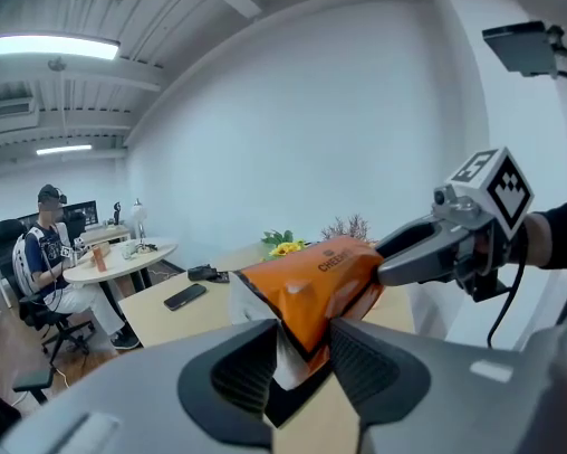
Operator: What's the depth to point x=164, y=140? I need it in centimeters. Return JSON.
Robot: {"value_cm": 210.5}
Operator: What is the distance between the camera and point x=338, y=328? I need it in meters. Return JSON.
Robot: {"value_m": 0.081}
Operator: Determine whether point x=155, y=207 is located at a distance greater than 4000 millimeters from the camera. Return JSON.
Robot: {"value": false}
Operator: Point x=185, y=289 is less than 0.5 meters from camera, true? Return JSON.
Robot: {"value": false}
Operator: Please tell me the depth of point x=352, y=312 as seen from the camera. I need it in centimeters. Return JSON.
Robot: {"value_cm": 11.0}
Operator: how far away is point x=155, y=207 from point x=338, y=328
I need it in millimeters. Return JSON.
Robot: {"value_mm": 3417}
